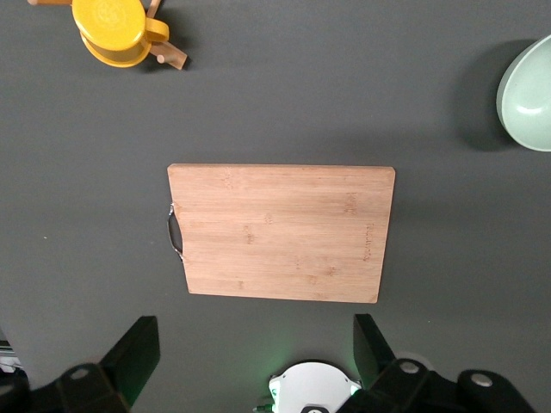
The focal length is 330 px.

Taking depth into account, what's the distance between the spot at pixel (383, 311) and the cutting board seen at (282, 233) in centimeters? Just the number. 23.4
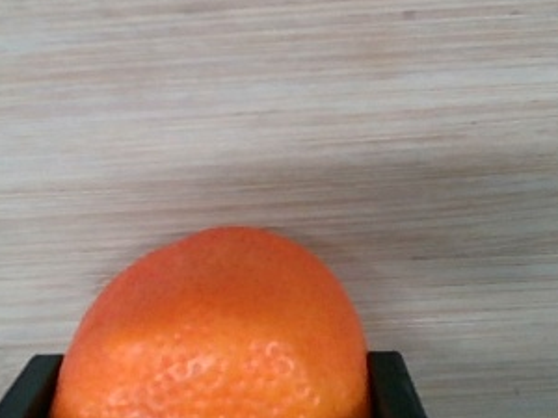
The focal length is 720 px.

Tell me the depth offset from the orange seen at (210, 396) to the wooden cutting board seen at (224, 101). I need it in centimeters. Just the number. 4.1
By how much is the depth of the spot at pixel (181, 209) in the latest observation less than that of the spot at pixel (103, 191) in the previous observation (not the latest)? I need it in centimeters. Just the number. 36.1
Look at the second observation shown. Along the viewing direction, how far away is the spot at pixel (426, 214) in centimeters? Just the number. 17.6
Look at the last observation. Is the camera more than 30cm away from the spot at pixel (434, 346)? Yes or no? no
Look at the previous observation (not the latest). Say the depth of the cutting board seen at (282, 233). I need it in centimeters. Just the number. 52.5
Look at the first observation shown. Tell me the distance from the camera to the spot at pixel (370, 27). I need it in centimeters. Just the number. 40.4
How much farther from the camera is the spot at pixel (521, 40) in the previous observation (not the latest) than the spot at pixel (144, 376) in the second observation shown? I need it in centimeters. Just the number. 26.5
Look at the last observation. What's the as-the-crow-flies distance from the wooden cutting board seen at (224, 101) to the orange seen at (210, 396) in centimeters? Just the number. 7.1
